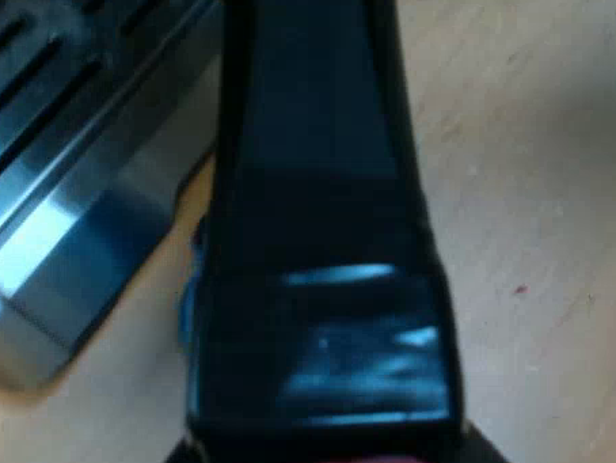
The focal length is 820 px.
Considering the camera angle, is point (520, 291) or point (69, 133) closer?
point (69, 133)

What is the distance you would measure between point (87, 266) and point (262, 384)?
197 mm

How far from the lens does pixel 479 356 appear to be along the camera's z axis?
0.28 meters

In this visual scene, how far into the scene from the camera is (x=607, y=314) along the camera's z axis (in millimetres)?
283

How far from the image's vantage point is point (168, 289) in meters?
0.29

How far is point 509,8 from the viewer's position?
13.57 inches

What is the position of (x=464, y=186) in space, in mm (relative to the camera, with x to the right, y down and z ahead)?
(58, -17, 307)

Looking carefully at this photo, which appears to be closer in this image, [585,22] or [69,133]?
[69,133]

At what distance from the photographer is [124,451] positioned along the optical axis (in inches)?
10.42

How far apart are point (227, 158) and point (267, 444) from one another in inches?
1.20

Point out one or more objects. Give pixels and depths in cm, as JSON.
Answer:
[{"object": "wooden table", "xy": [573, 190], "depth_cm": 30.5}, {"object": "handle", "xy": [314, 150], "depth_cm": 8.6}]

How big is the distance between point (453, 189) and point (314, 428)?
0.24m

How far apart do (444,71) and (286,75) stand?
251 mm

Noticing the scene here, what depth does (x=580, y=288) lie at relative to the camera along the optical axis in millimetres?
288

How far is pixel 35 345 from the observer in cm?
24.9

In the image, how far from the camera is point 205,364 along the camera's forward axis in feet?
0.24

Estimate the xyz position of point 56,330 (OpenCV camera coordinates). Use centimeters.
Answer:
(-7.8, 3.1, 25.5)

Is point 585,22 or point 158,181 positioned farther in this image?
point 585,22
